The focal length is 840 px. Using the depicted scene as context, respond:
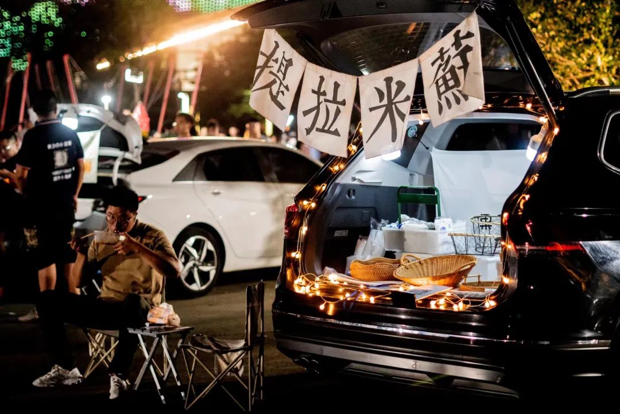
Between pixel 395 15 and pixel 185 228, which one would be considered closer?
pixel 395 15

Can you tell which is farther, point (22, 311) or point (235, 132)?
point (235, 132)

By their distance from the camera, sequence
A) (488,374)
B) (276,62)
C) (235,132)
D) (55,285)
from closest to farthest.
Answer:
(488,374)
(276,62)
(55,285)
(235,132)

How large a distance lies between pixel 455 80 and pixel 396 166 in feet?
7.08

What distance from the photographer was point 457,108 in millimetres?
4441

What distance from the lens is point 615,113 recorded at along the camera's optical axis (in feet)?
14.0

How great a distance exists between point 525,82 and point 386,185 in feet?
4.18

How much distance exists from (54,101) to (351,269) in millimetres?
3492

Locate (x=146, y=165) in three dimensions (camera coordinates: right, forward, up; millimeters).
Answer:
(-1639, 8461, 415)

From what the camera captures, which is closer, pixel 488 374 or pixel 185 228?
pixel 488 374

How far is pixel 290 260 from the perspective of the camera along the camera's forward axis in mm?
5094

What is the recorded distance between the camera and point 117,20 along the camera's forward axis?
21781 millimetres

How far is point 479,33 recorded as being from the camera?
4.27m

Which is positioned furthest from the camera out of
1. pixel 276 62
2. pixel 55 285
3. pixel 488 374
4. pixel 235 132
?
pixel 235 132

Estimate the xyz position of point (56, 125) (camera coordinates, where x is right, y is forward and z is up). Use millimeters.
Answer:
(-2205, 7336, 709)

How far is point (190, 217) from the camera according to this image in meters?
8.53

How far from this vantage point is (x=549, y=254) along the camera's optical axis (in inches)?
158

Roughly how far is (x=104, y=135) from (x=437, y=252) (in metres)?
4.05

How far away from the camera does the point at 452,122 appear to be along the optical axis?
6.88m

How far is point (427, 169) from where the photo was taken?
694cm

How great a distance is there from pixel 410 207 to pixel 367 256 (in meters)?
1.10

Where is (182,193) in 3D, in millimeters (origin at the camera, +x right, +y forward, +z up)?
(-1288, 8539, 134)

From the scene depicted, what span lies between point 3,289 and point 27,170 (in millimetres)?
2279
